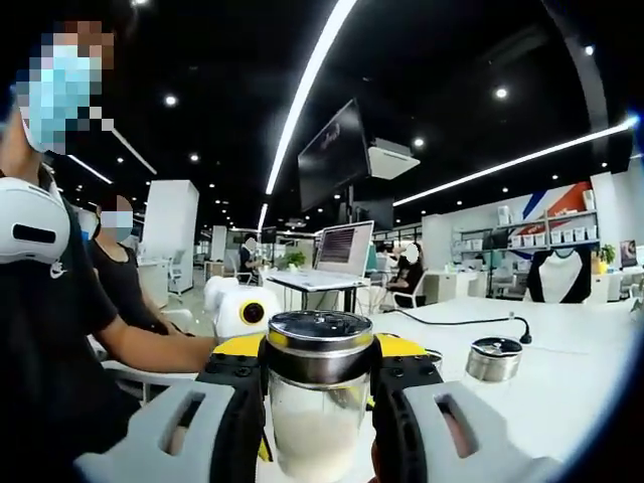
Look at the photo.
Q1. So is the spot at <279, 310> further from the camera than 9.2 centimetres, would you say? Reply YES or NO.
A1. YES

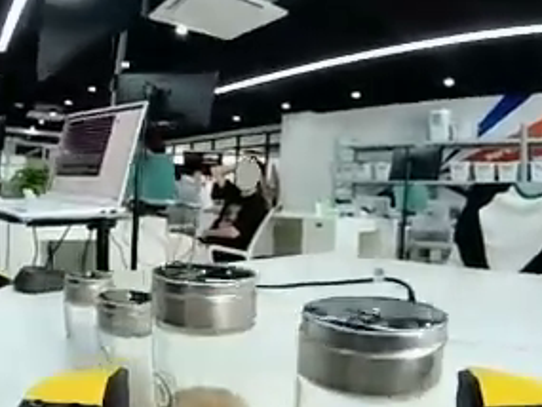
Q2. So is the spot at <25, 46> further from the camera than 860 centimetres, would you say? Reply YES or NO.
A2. NO

